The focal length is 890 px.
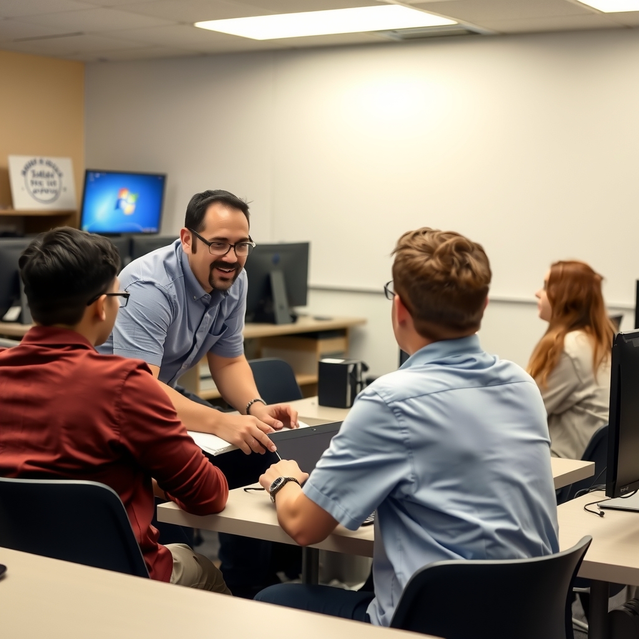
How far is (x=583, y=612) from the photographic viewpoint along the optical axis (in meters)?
3.11

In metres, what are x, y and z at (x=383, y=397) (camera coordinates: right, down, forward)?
(0.11, 0.14, 1.56)

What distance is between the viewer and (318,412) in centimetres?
332

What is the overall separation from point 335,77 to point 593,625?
4.86 meters

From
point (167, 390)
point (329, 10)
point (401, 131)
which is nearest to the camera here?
point (167, 390)

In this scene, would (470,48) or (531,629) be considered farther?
(470,48)

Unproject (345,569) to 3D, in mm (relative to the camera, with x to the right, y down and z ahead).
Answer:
(89, 857, 3064)

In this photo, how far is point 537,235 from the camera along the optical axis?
5.48 m

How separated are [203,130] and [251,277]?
1.81 metres

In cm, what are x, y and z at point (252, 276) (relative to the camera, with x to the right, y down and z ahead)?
(-41, -27, 551)

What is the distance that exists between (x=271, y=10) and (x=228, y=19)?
0.42 m

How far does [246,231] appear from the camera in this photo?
9.32 feet

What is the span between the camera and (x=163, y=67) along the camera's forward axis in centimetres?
695

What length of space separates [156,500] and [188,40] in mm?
4445

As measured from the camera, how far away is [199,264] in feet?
9.29

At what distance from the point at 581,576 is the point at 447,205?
4.20m

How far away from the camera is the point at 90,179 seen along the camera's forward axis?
22.1 feet

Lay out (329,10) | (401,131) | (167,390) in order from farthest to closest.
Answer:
(401,131)
(329,10)
(167,390)

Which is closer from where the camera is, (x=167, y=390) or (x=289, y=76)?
(x=167, y=390)

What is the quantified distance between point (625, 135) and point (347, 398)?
2.77m

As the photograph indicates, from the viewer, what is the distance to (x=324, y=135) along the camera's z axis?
246 inches

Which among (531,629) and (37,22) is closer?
(531,629)

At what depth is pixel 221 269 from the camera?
9.29 ft
